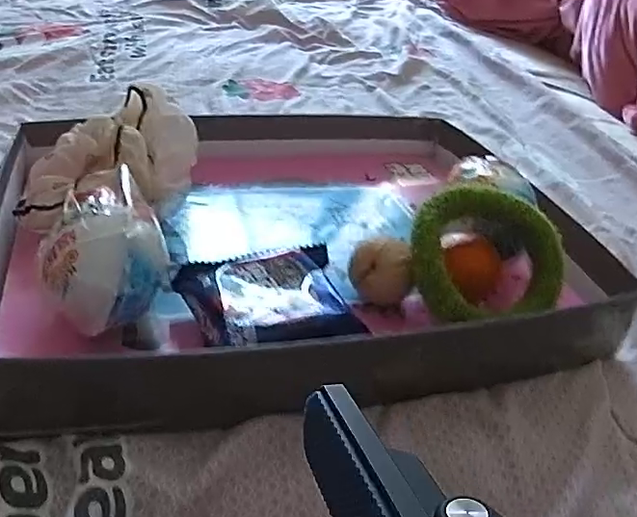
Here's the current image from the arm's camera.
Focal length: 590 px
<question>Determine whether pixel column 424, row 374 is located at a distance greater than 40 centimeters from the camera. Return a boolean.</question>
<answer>False</answer>
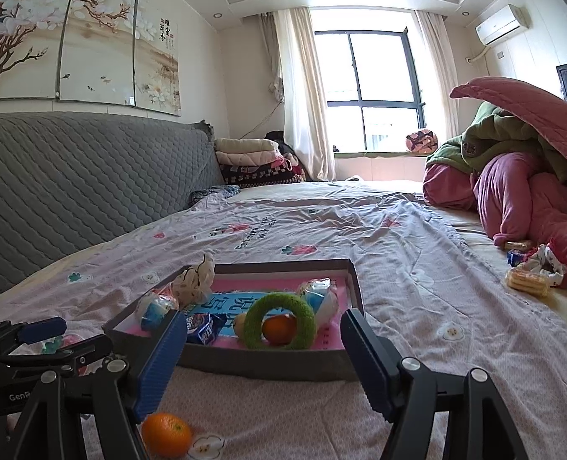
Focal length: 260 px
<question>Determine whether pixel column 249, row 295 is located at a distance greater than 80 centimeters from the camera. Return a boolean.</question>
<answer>False</answer>
